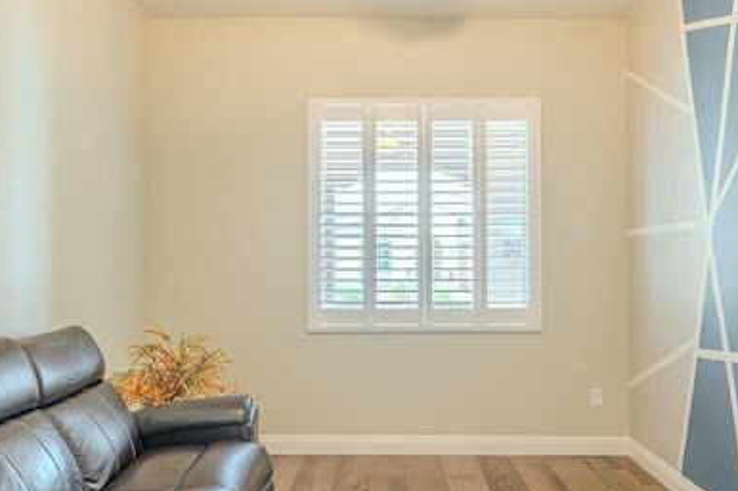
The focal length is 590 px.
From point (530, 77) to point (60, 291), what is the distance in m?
3.28

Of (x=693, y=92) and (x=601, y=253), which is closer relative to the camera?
(x=693, y=92)

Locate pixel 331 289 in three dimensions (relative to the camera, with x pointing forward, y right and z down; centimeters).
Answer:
(416, -26, 31)

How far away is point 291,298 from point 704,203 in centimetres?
265

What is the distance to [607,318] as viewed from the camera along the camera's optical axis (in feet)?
13.5

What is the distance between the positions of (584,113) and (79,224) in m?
3.35

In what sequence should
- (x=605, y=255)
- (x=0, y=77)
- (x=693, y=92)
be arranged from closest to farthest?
1. (x=0, y=77)
2. (x=693, y=92)
3. (x=605, y=255)

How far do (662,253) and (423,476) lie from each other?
80.6 inches

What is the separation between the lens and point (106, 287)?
3.60m

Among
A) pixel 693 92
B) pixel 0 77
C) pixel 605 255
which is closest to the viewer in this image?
pixel 0 77

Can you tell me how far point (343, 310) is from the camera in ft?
13.6

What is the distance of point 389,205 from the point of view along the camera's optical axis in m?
4.15

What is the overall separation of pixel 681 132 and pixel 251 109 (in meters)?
2.80

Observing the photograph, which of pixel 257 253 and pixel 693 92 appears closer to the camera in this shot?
pixel 693 92

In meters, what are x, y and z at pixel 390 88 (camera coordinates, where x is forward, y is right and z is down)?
(4.20, 0.16, -1.10)

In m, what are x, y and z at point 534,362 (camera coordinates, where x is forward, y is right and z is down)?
(4.09, 1.17, 0.83)

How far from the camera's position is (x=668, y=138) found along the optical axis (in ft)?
11.7

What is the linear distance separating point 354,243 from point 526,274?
1.23 m

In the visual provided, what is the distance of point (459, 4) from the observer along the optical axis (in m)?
3.95

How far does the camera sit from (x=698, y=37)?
10.6 ft

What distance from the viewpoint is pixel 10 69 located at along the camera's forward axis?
2.71m

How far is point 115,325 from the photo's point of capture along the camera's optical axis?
372 centimetres
